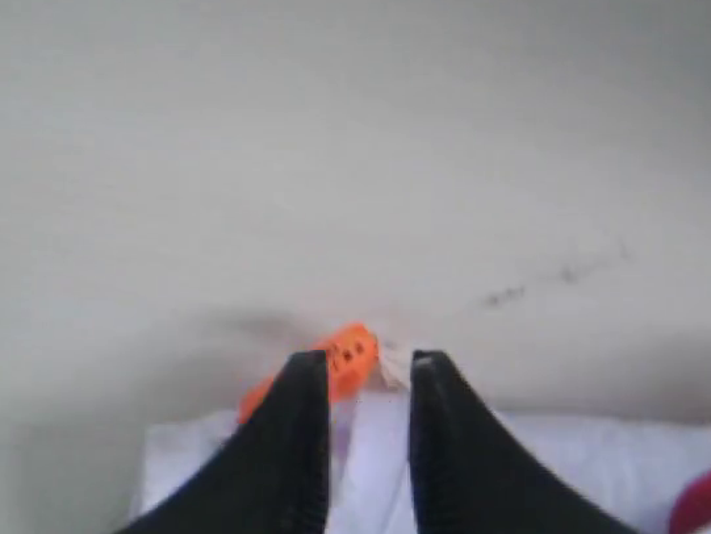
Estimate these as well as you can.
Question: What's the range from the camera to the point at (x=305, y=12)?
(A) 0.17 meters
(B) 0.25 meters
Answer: B

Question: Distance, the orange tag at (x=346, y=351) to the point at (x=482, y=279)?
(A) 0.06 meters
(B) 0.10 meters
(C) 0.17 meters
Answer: A

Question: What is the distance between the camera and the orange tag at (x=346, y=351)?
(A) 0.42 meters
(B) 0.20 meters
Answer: B

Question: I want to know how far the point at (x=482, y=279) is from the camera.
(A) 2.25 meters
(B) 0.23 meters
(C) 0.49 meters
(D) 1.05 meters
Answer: B

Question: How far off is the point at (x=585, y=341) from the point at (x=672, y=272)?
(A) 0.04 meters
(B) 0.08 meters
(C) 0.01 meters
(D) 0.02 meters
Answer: A

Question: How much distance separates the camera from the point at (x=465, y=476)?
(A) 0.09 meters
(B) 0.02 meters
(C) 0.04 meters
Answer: A

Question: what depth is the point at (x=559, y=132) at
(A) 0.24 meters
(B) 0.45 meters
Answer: A

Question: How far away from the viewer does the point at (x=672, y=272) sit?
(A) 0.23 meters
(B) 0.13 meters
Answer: A

